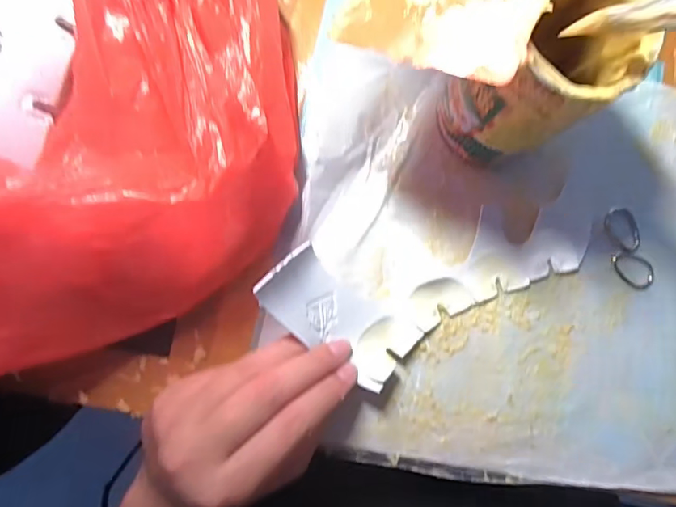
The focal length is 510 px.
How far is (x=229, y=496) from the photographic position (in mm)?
230

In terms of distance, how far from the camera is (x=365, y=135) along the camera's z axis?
291mm

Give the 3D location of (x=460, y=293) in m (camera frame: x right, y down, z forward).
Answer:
(0.073, 0.024, 0.294)

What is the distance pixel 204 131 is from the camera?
197 millimetres

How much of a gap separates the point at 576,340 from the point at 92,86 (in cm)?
28.3

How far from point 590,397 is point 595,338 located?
0.118 ft

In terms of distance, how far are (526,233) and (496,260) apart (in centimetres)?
2.5

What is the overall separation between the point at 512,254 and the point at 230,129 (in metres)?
0.180

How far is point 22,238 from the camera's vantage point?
0.701ft

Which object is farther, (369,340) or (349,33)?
(369,340)

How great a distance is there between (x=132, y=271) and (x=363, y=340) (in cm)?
12.1

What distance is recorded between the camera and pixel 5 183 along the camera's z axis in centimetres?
18.1

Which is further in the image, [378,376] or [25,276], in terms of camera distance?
[378,376]

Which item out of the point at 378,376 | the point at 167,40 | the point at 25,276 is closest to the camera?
the point at 167,40

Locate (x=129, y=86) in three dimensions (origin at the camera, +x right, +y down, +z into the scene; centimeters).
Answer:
(-8.4, -6.9, 21.7)

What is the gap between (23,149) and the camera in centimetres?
23.3

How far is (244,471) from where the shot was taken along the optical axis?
0.231 meters

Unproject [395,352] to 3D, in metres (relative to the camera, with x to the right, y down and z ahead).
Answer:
(0.033, 0.055, 0.283)

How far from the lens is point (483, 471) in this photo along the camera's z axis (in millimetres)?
290

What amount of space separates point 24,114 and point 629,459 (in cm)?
36.4

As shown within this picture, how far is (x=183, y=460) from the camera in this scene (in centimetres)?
23.2

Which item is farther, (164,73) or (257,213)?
(257,213)

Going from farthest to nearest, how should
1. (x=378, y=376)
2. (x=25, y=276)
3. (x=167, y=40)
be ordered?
1. (x=378, y=376)
2. (x=25, y=276)
3. (x=167, y=40)
